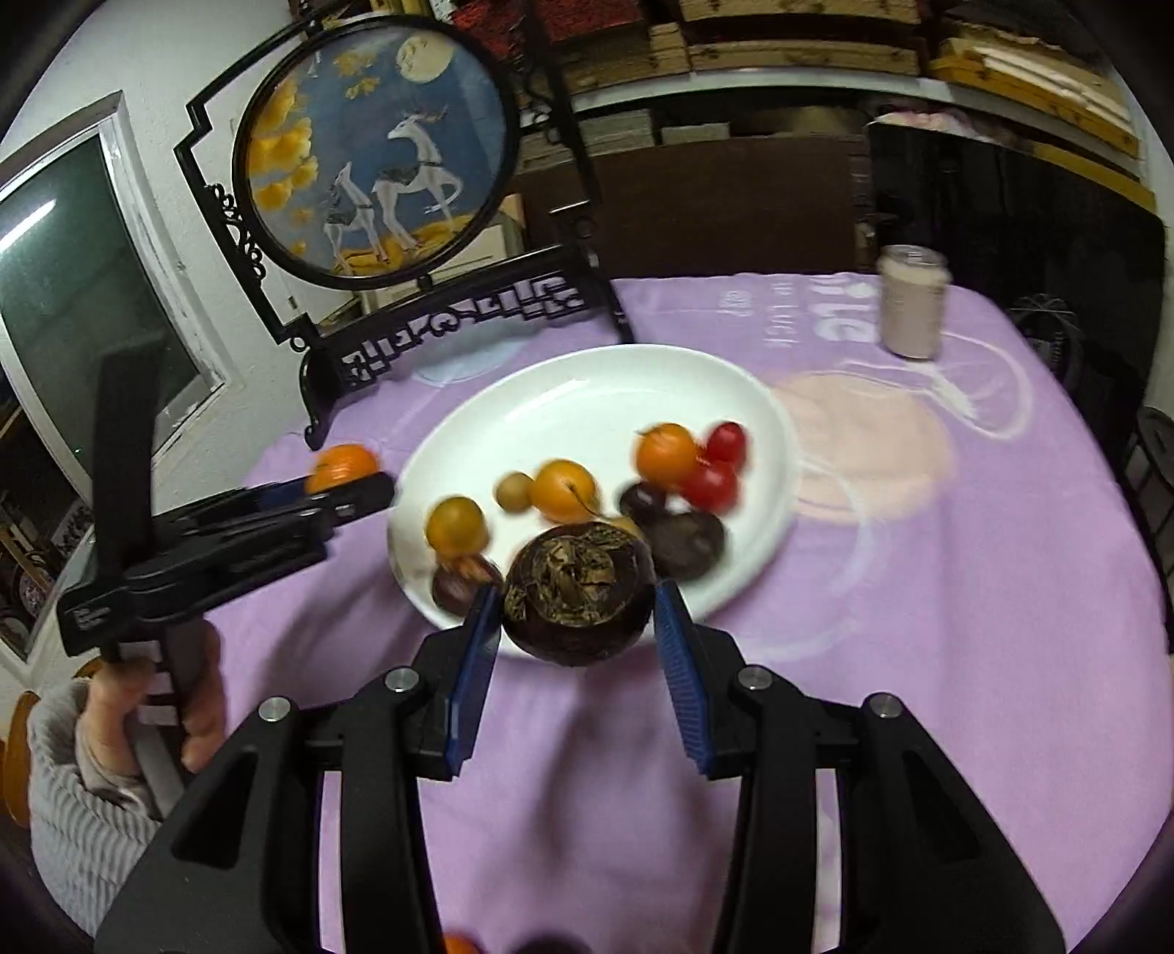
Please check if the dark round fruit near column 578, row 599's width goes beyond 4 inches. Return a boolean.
false
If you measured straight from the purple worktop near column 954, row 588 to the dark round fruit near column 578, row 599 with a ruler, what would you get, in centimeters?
20.5 centimeters
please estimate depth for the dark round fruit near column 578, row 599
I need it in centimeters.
11.0 centimeters
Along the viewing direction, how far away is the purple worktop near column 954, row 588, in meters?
0.169 meters
